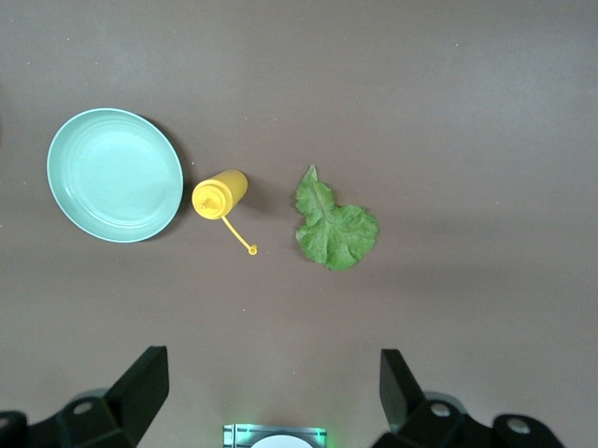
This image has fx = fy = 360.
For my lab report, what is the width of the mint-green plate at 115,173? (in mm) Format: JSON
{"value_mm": 200}
